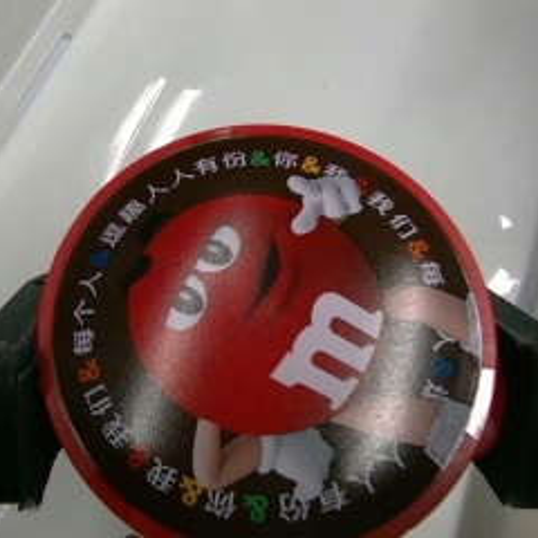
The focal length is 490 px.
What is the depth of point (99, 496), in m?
0.06
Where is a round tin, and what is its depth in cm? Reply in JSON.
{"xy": [267, 344], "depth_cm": 7.1}
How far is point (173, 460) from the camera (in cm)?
6.7
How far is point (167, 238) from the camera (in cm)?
7.7
